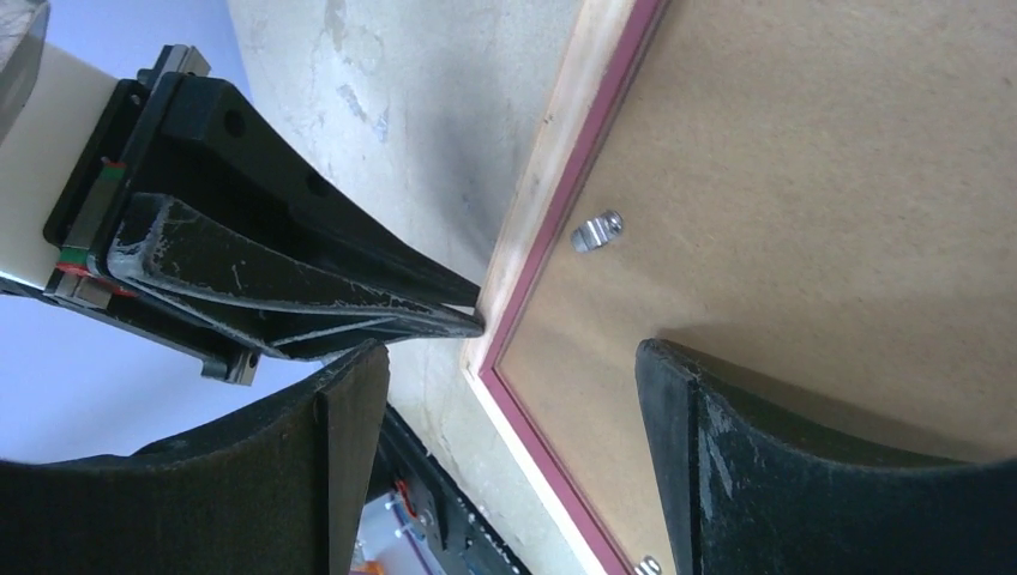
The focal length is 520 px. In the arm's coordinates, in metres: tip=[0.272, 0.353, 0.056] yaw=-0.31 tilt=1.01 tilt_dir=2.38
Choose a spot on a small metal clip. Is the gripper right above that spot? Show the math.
Small metal clip: at (599, 230)
Going straight down, the gripper lands at: (603, 312)
Gap right in the picture ≈ -0.003 m
Gap up in the picture ≈ 0.028 m
Picture right, in the arm's axes = (cos(yaw), sin(yaw)) = (cos(-0.31), sin(-0.31)) = (0.952, -0.305)
Picture up, in the arm's axes = (-sin(yaw), cos(yaw)) = (0.305, 0.952)
Move = gap right · picture right + gap up · picture up = -0.003 · (0.952, -0.305) + 0.028 · (0.305, 0.952) = (0.006, 0.028) m
Goal = tip + move = (0.272, 0.353) + (0.006, 0.028) = (0.278, 0.381) m
Length of the move = √(0.006² + 0.028²) = 0.029 m
Lined up (within 0.02 m)? 0.029 ≥ 0.02, so no
